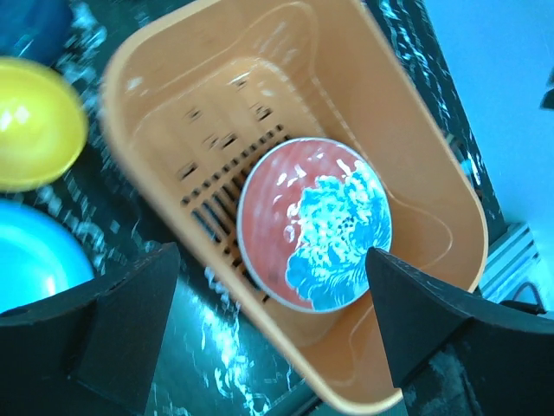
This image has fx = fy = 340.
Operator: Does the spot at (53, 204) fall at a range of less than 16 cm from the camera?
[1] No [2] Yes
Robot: 1
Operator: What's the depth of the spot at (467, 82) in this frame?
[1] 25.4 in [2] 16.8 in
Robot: 1
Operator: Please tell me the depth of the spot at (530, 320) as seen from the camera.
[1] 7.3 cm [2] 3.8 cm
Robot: 1
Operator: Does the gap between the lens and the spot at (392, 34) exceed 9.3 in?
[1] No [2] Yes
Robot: 2
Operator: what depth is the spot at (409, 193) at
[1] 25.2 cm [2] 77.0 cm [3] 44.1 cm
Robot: 3
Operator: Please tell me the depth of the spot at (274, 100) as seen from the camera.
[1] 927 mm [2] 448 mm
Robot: 2
